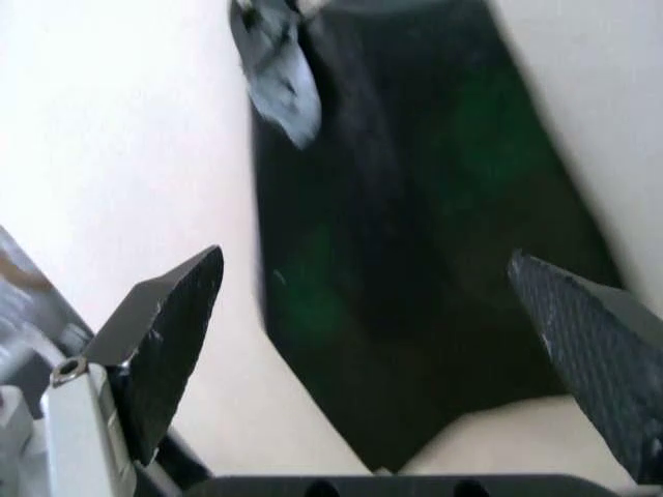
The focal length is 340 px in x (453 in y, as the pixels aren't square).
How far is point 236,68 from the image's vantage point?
1.193 ft

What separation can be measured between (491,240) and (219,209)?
1.060ft

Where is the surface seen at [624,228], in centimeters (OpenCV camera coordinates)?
(27.7, -1.5, 31.0)

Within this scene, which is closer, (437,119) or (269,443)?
(437,119)

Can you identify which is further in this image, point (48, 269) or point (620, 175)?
point (48, 269)

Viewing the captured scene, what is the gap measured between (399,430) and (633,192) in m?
0.317

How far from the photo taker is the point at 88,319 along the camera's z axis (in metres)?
0.610

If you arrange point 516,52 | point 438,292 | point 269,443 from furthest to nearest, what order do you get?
point 269,443, point 438,292, point 516,52

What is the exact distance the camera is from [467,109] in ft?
0.994

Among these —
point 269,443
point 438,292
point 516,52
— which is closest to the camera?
point 516,52

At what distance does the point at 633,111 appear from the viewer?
27.9 centimetres

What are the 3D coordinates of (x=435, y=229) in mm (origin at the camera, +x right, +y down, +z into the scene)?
(110, -16, 343)

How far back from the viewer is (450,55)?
0.961 feet

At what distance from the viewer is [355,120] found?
1.086 ft

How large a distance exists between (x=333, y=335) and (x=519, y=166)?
243 mm

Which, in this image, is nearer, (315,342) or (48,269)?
(315,342)

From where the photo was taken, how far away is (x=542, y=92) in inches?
11.45

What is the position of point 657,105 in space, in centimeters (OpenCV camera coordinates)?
(27.0, -8.9, 27.3)

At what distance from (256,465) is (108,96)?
0.510 m

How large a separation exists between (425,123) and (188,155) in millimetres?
288

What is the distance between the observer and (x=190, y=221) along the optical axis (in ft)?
1.508

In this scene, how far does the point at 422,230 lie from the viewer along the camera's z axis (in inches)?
13.77

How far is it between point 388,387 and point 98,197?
0.460 m
